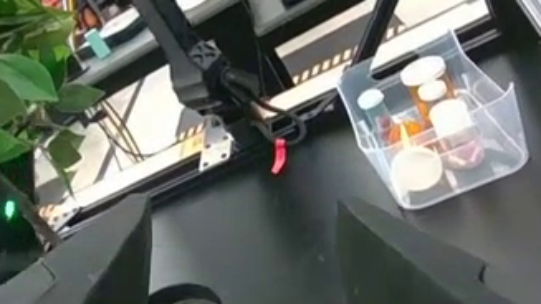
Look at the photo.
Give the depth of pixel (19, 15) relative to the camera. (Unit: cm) I'd say 28.9 centimetres.
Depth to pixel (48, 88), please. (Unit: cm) Its depth is about 26.8 centimetres.
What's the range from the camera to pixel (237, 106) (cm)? The camera is 72.7 centimetres from pixel (237, 106).
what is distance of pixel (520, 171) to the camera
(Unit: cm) I'd say 52.1 centimetres.
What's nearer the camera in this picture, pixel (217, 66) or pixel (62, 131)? I'd say pixel (62, 131).
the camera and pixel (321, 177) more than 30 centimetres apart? Yes.
